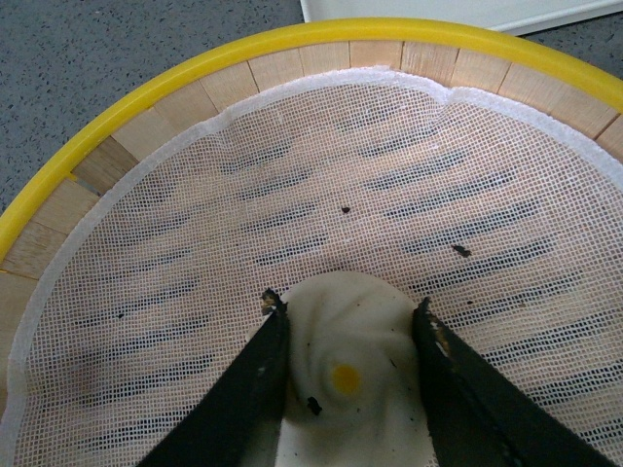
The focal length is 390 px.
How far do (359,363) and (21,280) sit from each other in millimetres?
108

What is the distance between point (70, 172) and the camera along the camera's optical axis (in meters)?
0.123

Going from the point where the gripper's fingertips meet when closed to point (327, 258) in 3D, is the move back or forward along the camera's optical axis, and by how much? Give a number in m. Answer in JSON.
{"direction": "forward", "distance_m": 0.032}

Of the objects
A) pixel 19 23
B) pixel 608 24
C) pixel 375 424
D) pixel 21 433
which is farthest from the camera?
pixel 19 23

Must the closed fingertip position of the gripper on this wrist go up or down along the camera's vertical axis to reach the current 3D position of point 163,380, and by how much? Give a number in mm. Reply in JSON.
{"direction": "down", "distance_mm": 25}

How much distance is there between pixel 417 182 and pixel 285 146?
0.165 feet

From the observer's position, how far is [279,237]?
0.139 meters

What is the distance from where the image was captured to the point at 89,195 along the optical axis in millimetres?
133

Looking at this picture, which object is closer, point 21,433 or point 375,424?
point 375,424

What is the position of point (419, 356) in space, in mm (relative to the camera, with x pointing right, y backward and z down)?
(24, -88, 27)

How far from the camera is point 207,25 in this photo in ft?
0.733

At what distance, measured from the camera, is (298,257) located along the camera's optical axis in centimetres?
13.6

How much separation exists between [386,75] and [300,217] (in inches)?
2.27

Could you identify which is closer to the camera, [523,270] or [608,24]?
[523,270]

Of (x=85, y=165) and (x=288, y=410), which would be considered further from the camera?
(x=85, y=165)

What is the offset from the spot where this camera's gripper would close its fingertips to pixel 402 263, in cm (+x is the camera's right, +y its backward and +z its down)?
(2.2, -2.8, -1.3)

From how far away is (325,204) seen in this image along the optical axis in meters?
0.141

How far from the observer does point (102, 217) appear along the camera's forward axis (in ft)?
0.455

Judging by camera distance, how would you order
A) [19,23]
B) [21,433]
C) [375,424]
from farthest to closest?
[19,23] > [21,433] > [375,424]

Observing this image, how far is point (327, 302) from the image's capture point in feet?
0.306

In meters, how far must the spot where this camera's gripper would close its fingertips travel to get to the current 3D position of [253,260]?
0.048

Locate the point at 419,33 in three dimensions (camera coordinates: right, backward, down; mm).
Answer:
(33, -119, -64)

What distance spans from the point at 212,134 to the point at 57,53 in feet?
0.552

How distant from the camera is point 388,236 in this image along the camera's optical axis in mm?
134

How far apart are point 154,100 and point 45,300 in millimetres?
75

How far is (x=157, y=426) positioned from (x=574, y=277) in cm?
13.8

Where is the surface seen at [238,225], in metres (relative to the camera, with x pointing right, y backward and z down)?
(-0.026, -0.142, -0.005)
